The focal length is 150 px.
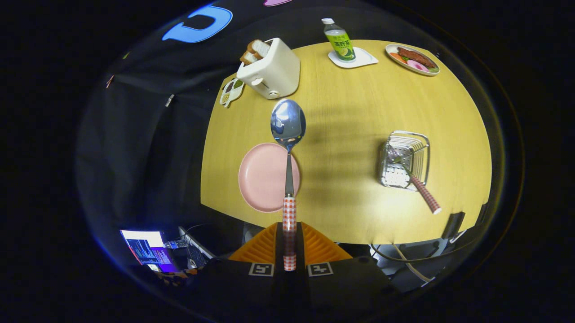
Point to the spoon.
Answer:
(288,134)

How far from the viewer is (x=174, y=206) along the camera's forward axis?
779mm

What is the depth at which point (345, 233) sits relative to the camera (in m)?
0.296

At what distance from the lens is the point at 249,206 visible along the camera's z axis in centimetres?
44.2

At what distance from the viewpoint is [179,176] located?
0.824 m

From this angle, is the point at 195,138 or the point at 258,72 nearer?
the point at 258,72

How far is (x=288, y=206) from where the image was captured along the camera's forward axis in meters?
0.130

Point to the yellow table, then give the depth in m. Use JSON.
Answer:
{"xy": [350, 111], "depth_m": 0.315}

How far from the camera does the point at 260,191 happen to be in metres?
0.421

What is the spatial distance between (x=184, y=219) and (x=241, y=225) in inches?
22.02

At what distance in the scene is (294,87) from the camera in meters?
0.370

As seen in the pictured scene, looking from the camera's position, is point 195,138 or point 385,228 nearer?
point 385,228

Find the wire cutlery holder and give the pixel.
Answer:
[405, 159]

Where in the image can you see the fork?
(417, 183)

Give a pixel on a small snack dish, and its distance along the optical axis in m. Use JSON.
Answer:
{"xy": [231, 92], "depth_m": 0.564}

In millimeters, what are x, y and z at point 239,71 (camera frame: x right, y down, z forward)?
(-141, -307, 305)

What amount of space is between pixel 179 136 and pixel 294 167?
0.934 meters

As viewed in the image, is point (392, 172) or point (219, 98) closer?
point (392, 172)

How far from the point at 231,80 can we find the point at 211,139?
0.408m

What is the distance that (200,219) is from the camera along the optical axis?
0.924 metres

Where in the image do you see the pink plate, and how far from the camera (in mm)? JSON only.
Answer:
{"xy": [260, 177], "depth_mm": 426}

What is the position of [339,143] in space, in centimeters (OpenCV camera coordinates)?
(11.3, -6.4, 32.5)

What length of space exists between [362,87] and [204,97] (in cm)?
102.4
